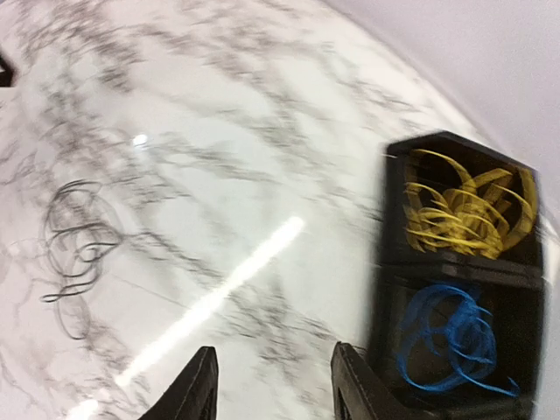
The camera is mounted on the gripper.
left or right: which way must the black compartmented tray at pixel (442, 178) be moved to line up with the gripper?
a) left b) right
Answer: a) left
Which way in the frame, right or left, does the yellow coil at pixel (464, 222) need to be nudged to align with the gripper?
a) left b) right
Answer: a) left
